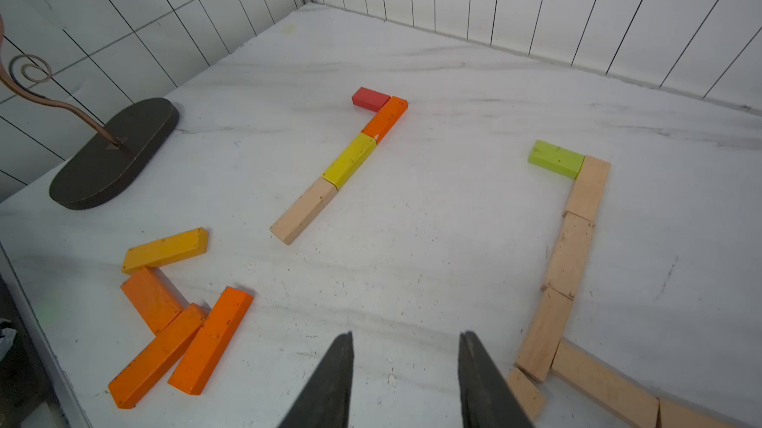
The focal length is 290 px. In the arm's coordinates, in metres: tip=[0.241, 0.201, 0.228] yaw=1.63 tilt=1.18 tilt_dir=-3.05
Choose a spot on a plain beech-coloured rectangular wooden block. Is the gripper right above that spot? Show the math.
Plain beech-coloured rectangular wooden block: at (588, 376)
Where the gripper would land: (425, 412)
Gap right in the picture ≈ 0.136 m
Gap up in the picture ≈ 0.021 m
Picture right, in the arm's axes = (cos(yaw), sin(yaw)) = (cos(1.63), sin(1.63)) = (-0.059, 0.998)
Picture up, in the arm's axes = (-sin(yaw), cos(yaw)) = (-0.998, -0.059)
Move = gap right * picture right + gap up * picture up = 0.136 * (-0.059, 0.998) + 0.021 * (-0.998, -0.059) = (-0.029, 0.134) m
Target = tip + move = (0.241, 0.201) + (-0.029, 0.134) = (0.212, 0.335) m
Length of the move = sqrt((-0.029)^2 + 0.134^2) = 0.137 m
Lined up (within 0.02 m)? 0.137 >= 0.02, so no
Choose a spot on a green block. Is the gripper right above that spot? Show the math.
Green block: at (557, 159)
Where the gripper would land: (425, 412)
Gap right in the picture ≈ 0.178 m
Gap up in the picture ≈ 0.239 m
Picture right, in the arm's axes = (cos(yaw), sin(yaw)) = (cos(1.63), sin(1.63)) = (-0.059, 0.998)
Picture up, in the arm's axes = (-sin(yaw), cos(yaw)) = (-0.998, -0.059)
Move = gap right * picture right + gap up * picture up = 0.178 * (-0.059, 0.998) + 0.239 * (-0.998, -0.059) = (-0.249, 0.164) m
Target = tip + move = (0.241, 0.201) + (-0.249, 0.164) = (-0.008, 0.365) m
Length of the move = sqrt((-0.249)^2 + 0.164^2) = 0.298 m
Lined up (within 0.02 m)? 0.298 >= 0.02, so no
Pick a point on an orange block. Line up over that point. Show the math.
Orange block: at (189, 378)
Where the gripper would land: (425, 412)
Gap right in the picture ≈ -0.215 m
Gap up in the picture ≈ 0.023 m
Picture right, in the arm's axes = (cos(yaw), sin(yaw)) = (cos(1.63), sin(1.63)) = (-0.059, 0.998)
Picture up, in the arm's axes = (-sin(yaw), cos(yaw)) = (-0.998, -0.059)
Move = gap right * picture right + gap up * picture up = -0.215 * (-0.059, 0.998) + 0.023 * (-0.998, -0.059) = (-0.010, -0.216) m
Target = tip + move = (0.241, 0.201) + (-0.010, -0.216) = (0.231, -0.015) m
Length of the move = sqrt((-0.010)^2 + (-0.216)^2) = 0.216 m
Lined up before moving (within 0.02 m)? 0.216 >= 0.02, so no
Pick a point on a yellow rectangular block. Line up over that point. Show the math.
Yellow rectangular block: at (166, 251)
Where the gripper would land: (425, 412)
Gap right in the picture ≈ -0.302 m
Gap up in the picture ≈ 0.144 m
Picture right, in the arm's axes = (cos(yaw), sin(yaw)) = (cos(1.63), sin(1.63)) = (-0.059, 0.998)
Picture up, in the arm's axes = (-sin(yaw), cos(yaw)) = (-0.998, -0.059)
Move = gap right * picture right + gap up * picture up = -0.302 * (-0.059, 0.998) + 0.144 * (-0.998, -0.059) = (-0.126, -0.310) m
Target = tip + move = (0.241, 0.201) + (-0.126, -0.310) = (0.115, -0.109) m
Length of the move = sqrt((-0.126)^2 + (-0.310)^2) = 0.335 m
Lined up before moving (within 0.02 m)? 0.335 >= 0.02, so no
